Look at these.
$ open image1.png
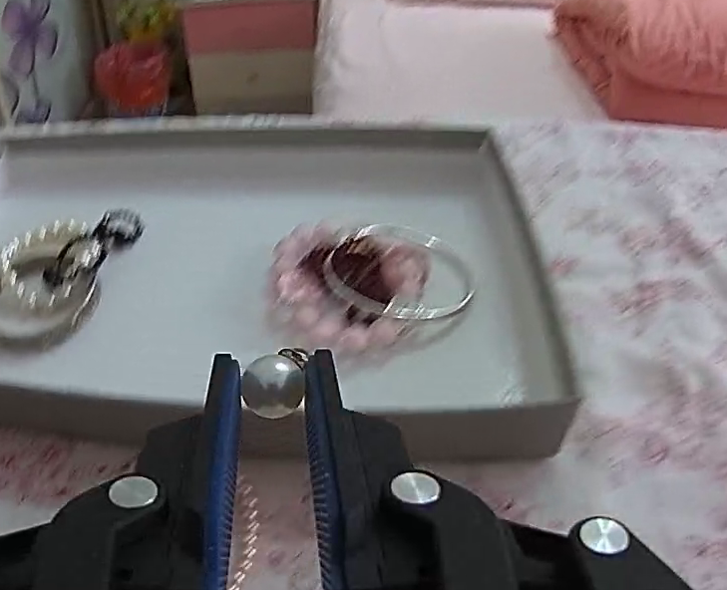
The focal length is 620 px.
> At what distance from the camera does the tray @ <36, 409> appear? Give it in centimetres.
Around 21.2 centimeters
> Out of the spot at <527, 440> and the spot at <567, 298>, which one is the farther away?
The spot at <567, 298>
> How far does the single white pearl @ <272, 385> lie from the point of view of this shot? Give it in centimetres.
Around 13.0 centimeters
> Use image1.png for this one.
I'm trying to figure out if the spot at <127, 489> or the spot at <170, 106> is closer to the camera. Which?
The spot at <127, 489>
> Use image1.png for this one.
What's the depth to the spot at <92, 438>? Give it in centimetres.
Around 22.4 centimeters
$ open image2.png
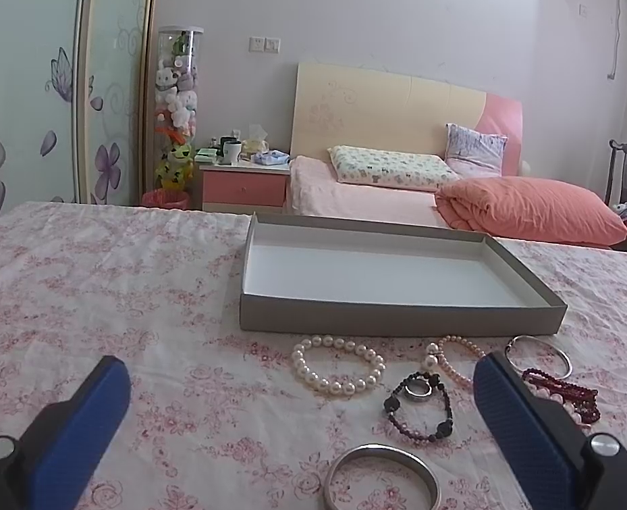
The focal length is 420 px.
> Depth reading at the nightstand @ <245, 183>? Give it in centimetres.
Around 210.3 centimeters
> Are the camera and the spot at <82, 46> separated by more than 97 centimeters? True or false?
True
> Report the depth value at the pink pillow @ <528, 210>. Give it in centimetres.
Around 132.4 centimeters
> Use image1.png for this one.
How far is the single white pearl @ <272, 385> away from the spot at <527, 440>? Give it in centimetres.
Around 12.3 centimeters
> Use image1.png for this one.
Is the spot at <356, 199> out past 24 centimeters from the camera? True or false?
True
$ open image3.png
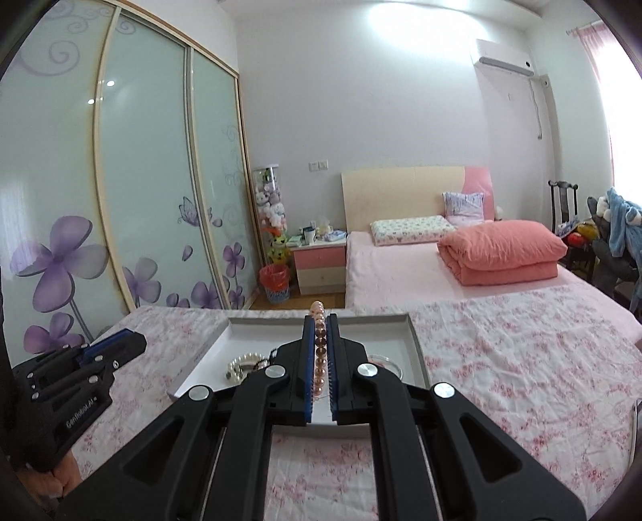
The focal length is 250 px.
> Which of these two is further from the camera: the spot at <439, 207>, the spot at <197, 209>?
The spot at <439, 207>
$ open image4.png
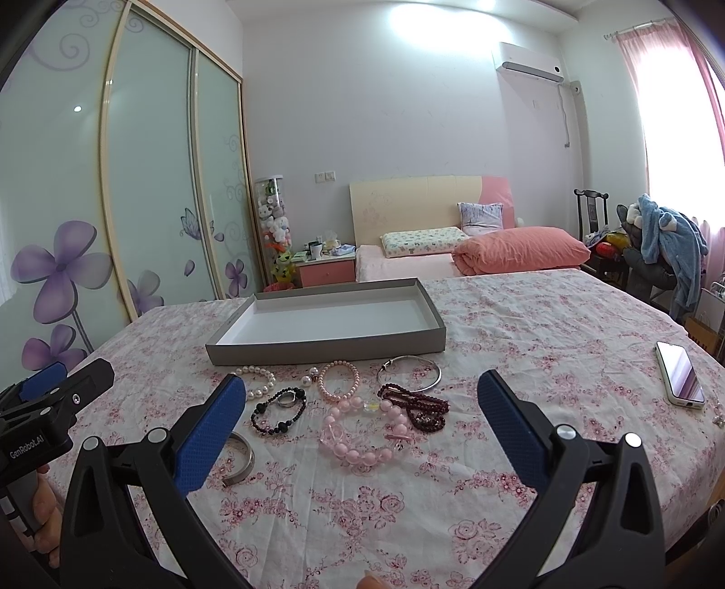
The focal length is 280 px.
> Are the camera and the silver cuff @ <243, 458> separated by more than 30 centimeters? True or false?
False
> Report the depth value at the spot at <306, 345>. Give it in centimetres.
Around 33.7 centimeters
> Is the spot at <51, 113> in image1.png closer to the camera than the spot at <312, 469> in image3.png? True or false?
False
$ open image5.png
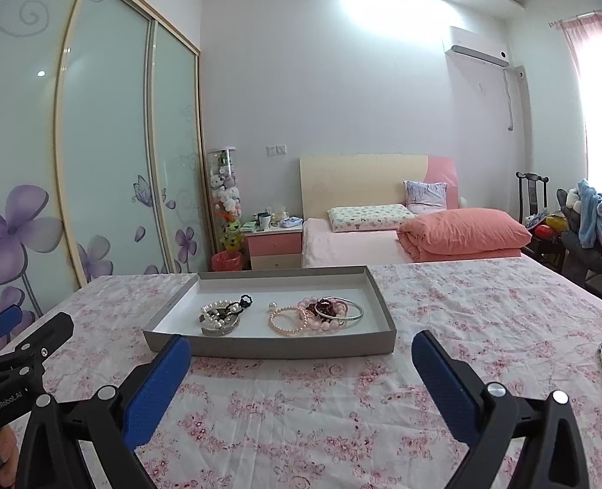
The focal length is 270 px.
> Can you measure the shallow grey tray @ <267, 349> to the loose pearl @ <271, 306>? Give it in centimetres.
Around 12.2 centimeters
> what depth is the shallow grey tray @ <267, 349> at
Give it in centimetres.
Around 29.0 centimeters
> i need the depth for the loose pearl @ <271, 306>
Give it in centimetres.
Around 40.9 centimeters
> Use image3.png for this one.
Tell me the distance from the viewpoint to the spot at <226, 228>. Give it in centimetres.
Around 183.7 centimeters
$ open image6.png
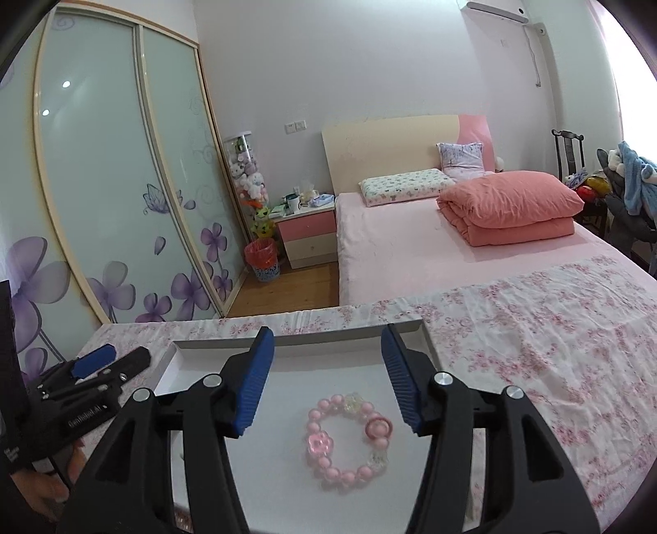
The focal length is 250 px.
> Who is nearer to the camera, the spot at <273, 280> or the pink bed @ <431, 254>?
The pink bed @ <431, 254>
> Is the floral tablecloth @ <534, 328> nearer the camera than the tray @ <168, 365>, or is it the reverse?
The floral tablecloth
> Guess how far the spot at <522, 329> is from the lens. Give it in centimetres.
Around 22.7 centimeters
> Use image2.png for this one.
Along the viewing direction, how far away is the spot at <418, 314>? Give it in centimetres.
Around 35.0 centimeters
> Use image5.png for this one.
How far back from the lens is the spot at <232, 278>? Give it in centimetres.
Around 49.3 centimeters
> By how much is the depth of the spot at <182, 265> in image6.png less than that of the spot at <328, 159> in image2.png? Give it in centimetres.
99.6 centimeters
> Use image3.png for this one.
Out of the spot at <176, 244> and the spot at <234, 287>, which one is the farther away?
The spot at <234, 287>
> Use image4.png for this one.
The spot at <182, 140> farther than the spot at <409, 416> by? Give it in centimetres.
Around 98.3 centimeters
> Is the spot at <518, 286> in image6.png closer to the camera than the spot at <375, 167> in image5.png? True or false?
True
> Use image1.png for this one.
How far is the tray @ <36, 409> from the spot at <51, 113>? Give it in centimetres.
Around 189.2 centimeters
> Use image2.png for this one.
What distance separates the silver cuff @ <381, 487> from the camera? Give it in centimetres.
Around 21.4 centimeters
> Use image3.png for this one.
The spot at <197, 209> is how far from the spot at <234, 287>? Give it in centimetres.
Around 70.5 centimeters
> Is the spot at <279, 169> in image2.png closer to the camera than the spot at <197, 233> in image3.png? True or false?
False
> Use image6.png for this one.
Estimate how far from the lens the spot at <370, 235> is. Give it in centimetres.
Around 127.5 centimeters
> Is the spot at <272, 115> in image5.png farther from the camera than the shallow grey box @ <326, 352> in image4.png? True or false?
True
